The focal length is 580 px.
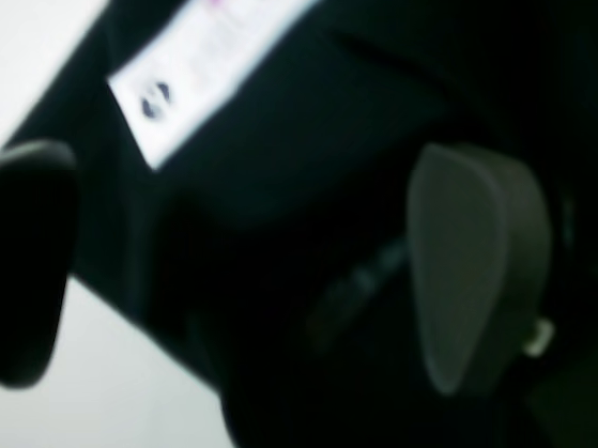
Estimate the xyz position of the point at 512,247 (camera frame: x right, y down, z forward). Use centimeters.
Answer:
(2.6, 0.3, 7.4)

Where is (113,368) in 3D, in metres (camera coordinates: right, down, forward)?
(-0.060, 0.047, 0.185)

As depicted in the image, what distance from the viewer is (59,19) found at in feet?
0.607

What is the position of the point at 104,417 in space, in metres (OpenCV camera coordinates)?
(-0.064, 0.064, 0.187)

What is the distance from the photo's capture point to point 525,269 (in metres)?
0.075

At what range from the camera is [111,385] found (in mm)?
186

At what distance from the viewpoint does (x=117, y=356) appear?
0.184 metres

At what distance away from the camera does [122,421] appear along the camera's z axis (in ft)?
0.609

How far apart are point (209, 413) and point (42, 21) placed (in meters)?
0.139

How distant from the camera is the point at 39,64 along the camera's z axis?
0.187 m

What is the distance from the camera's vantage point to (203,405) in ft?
0.583

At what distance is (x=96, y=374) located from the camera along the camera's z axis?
0.187 m

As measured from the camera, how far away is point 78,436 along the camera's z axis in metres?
0.190
